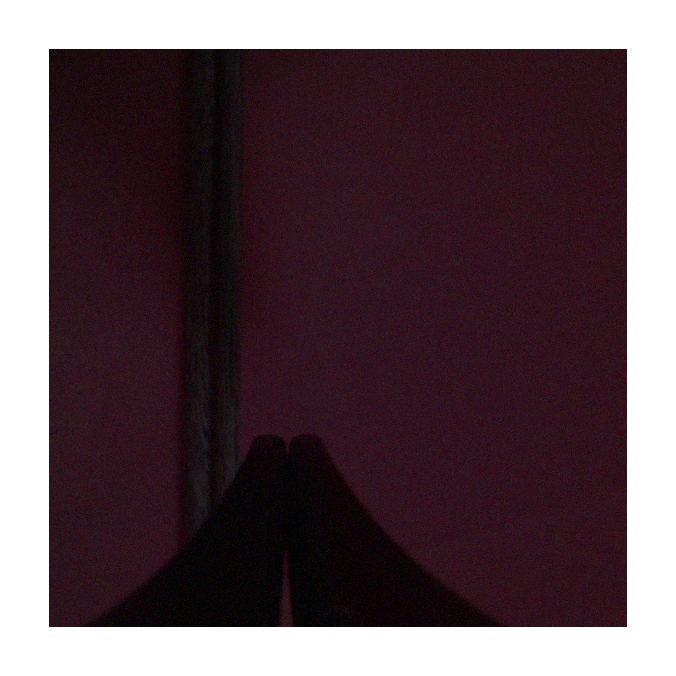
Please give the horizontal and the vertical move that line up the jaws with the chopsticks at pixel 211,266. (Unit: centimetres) left 1.7 / up 3.1
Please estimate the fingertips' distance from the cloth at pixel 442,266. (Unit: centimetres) 7.3
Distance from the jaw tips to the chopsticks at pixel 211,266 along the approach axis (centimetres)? 4.3
